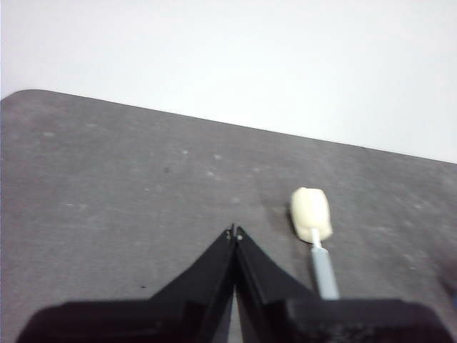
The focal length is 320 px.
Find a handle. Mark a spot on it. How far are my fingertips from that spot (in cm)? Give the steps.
Where the fingertips would meet: pixel (236, 249), depth ≈ 12.3 cm
Handle: pixel (327, 286), depth ≈ 37.1 cm
Ahead = object depth − fingertip depth = 37.1 − 12.3 = 24.8 cm
Right of the fingertips ≈ 10.5 cm
Down from the fingertips ≈ 10.1 cm
Total distance = √(ahead² + right² + down²) = √(24.8² + 10.5² + 10.1²) = 28.8 cm
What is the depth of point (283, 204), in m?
0.542
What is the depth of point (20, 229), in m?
0.364
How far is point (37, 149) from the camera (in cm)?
51.0
